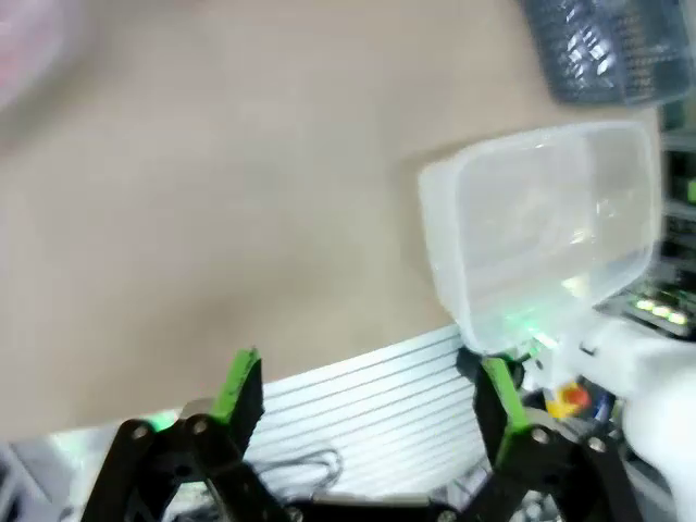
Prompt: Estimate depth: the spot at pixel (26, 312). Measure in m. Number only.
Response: 0.325

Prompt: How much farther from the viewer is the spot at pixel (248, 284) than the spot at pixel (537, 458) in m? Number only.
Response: 0.301

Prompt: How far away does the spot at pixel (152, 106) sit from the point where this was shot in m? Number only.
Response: 0.325

